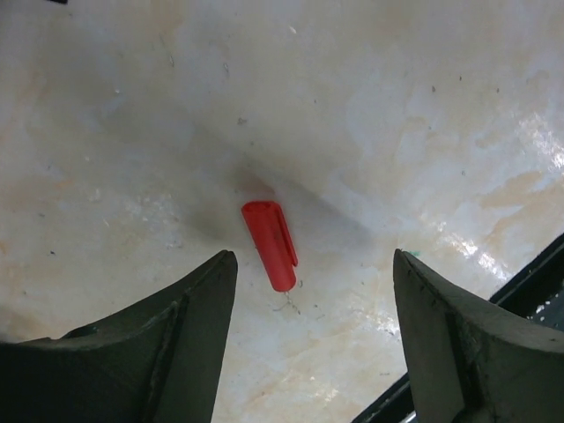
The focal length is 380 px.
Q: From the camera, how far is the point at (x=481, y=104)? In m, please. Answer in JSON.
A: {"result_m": 0.141}
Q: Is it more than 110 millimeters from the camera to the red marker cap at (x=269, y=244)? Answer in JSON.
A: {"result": true}
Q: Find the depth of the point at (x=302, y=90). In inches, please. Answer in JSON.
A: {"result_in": 5.3}
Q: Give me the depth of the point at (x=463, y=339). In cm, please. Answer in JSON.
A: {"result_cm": 7.9}
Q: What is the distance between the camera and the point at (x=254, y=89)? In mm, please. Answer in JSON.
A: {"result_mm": 133}
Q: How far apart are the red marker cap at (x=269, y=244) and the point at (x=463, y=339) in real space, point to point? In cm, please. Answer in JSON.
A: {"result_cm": 9.1}
